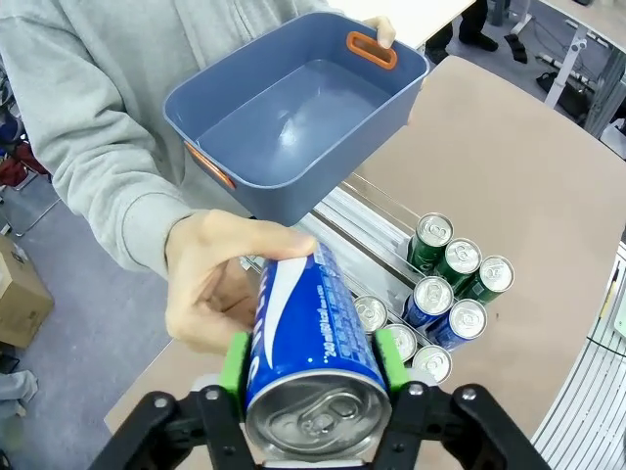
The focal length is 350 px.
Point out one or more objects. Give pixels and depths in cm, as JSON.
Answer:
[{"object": "blue can", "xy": [310, 338], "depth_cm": 11.4}]

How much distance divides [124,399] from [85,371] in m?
1.254

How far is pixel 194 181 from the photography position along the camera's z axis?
0.512 metres

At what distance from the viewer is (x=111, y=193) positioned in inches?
11.32

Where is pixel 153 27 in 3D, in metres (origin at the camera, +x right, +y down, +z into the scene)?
(-0.191, -0.249, 0.335)

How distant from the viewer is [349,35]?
16.81 inches

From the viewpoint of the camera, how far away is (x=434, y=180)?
25.89 inches

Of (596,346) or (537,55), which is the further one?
(537,55)

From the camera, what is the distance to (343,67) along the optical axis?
1.562ft

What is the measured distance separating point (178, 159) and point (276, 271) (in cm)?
37.3

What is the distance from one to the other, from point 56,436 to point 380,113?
2053 millimetres

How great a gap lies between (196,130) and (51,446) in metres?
1.936

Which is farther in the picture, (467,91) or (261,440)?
(467,91)

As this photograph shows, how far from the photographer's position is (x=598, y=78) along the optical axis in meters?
1.936

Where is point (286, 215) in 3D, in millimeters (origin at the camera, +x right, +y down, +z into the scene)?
(-29, -23, 356)

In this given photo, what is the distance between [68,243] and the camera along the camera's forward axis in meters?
1.775

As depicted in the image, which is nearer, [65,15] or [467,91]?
[65,15]

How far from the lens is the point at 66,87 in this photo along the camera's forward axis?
291 millimetres
